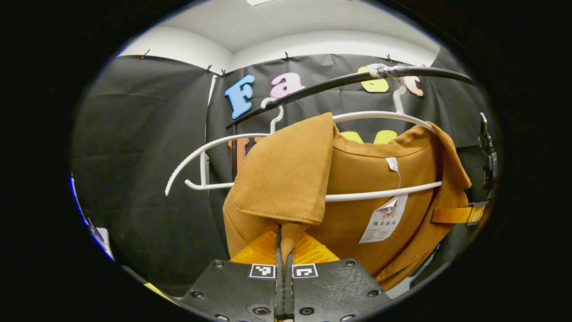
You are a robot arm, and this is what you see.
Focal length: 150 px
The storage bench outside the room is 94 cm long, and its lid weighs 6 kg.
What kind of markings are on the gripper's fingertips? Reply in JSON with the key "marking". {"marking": "black and white square tags"}
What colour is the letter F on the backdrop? The letter F is blue.
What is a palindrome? A palindrome is a word or phrase that reads the same forwards and backwards.
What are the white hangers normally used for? hanging up clothes
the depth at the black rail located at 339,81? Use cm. 16 cm
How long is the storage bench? 94 cm
